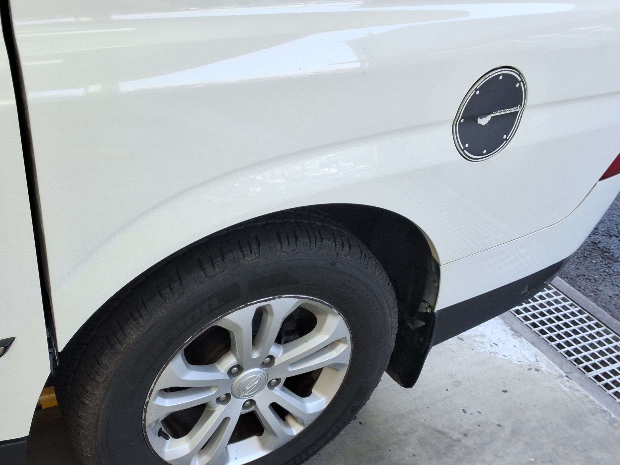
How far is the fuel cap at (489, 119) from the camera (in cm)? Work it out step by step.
Opposite edges: (512, 68), (467, 159)
Physical size ≈ 18.3 cm
Apparent size = √((512 - 467)² + (159 - 68)²) = 102 px
Focal length ≈ 660 px
Distance = focal length · physical size / apparent size = 660 · 18.3 / 102 = 118.4 cm
